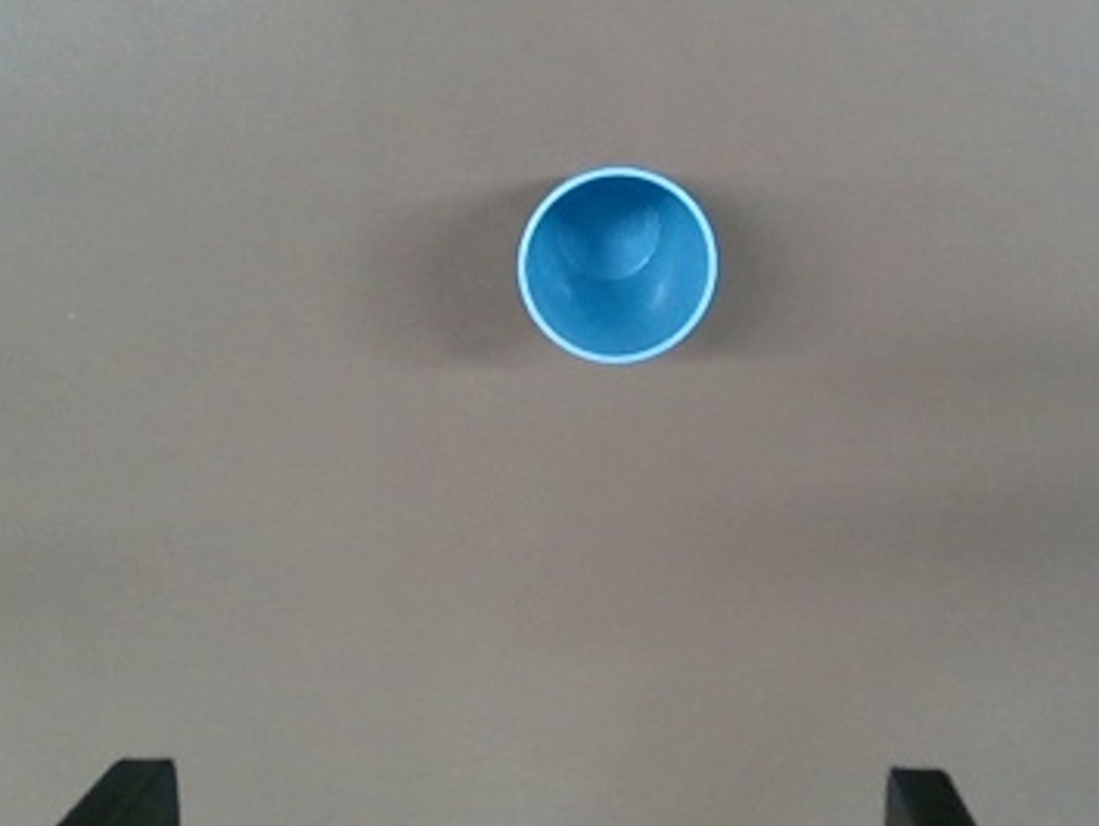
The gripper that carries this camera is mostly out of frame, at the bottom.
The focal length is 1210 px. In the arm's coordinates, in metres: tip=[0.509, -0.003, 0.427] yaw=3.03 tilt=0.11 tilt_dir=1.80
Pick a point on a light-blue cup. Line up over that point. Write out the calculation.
Light-blue cup: at (619, 249)
Going straight down, the gripper lands at: (558, 323)
Gap right in the image ≈ 0.029 m
Gap up in the image ≈ 0.019 m
Image right, in the arm's axes = (cos(yaw), sin(yaw)) = (cos(3.03), sin(3.03)) = (-0.994, 0.111)
Image up, in the arm's axes = (-sin(yaw), cos(yaw)) = (-0.111, -0.994)
Move = gap right × image right + gap up × image up = 0.029 × (-0.994, 0.111) + 0.019 × (-0.111, -0.994) = (-0.031, -0.016) m
New position = tip + move = (0.509, -0.003) + (-0.031, -0.016) = (0.478, -0.019) m
Length of the move = √((-0.031)² + (-0.016)²) = 0.035 m
Lined up to begin with (within 0.02 m)? 0.035 ≥ 0.02, so no
